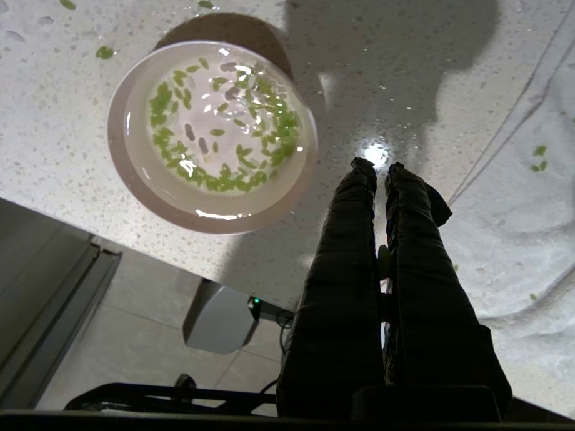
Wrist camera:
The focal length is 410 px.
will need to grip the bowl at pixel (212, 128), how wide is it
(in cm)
13.5 centimetres
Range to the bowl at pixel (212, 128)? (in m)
0.278 metres
